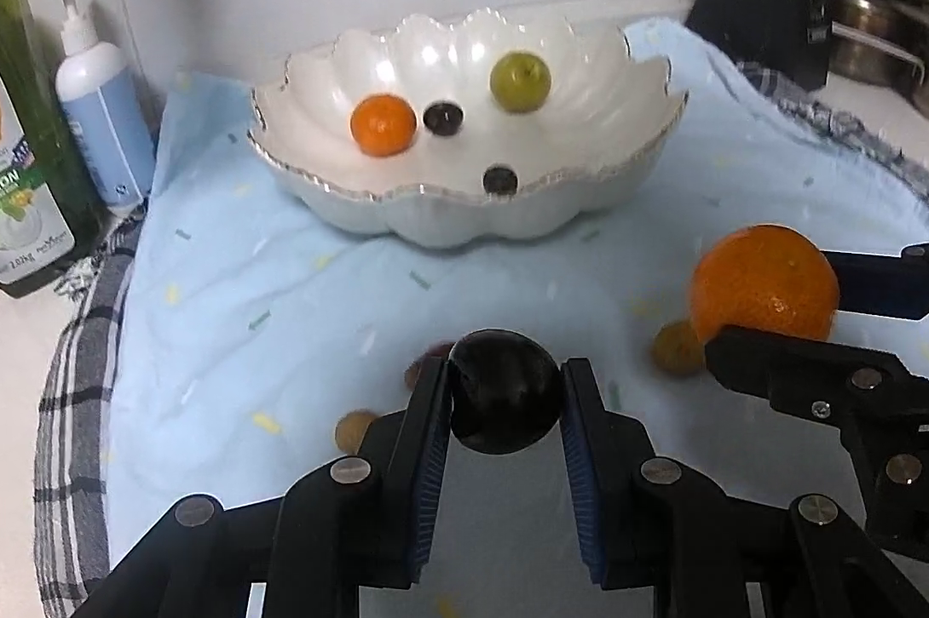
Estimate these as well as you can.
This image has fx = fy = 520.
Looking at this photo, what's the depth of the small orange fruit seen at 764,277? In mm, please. 125mm.
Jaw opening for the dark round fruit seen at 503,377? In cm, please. 2.4cm.
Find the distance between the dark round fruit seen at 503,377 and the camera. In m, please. 0.108m.
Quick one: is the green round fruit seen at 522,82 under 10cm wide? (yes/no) Yes.
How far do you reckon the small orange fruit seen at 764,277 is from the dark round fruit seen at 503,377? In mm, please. 73mm.
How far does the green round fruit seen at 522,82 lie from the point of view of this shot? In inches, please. 15.2in.
